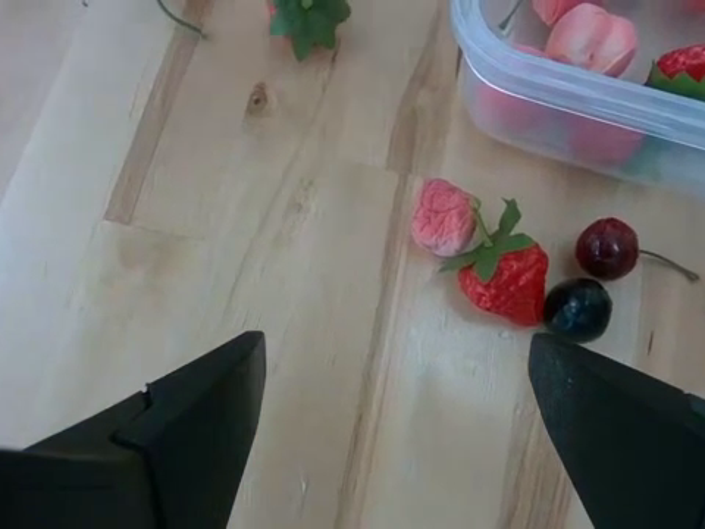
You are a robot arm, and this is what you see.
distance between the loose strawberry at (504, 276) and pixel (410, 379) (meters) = 0.052
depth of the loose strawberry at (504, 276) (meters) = 0.163
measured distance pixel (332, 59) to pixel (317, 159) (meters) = 0.050
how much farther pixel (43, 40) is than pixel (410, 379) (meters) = 0.039
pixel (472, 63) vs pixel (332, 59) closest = pixel (472, 63)
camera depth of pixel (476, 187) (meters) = 0.199
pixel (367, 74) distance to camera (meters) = 0.213
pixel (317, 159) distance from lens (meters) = 0.203
